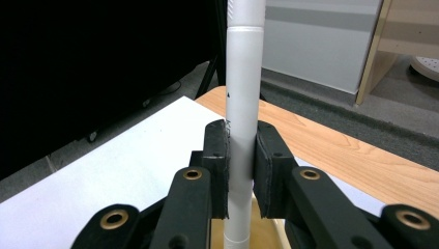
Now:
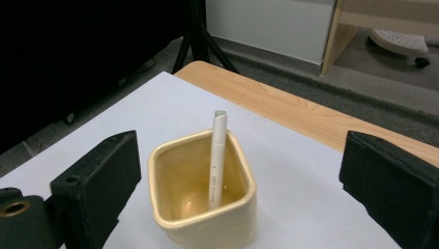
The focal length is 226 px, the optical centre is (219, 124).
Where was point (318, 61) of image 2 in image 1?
[353, 90]
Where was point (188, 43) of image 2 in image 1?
[214, 67]
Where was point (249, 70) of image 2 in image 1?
[275, 96]
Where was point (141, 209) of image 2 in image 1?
out of view
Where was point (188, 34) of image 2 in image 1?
[215, 58]
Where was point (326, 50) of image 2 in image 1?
[362, 78]
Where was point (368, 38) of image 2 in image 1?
[409, 67]
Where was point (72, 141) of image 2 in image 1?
[72, 172]
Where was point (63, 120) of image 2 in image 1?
[86, 138]
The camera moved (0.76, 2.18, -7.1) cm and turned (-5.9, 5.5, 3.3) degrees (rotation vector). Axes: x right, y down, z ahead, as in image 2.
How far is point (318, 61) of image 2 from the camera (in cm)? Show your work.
Match in image 1: (353, 90)
Lens distortion: small
Without the rotation = (353, 90) rotated by (5.9, -5.5, -3.3) degrees = (325, 61)
Parallax in x = 325 - 318 = 7 px, too small to triangulate
Depth ≈ 135.7 cm
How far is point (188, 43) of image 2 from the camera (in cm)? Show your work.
Match in image 1: (214, 67)
Lens distortion: small
Without the rotation = (214, 67) rotated by (5.9, -5.5, -3.3) degrees = (188, 42)
Parallax in y = 42 - 43 = -1 px, too small to triangulate
Depth ≈ 141.4 cm
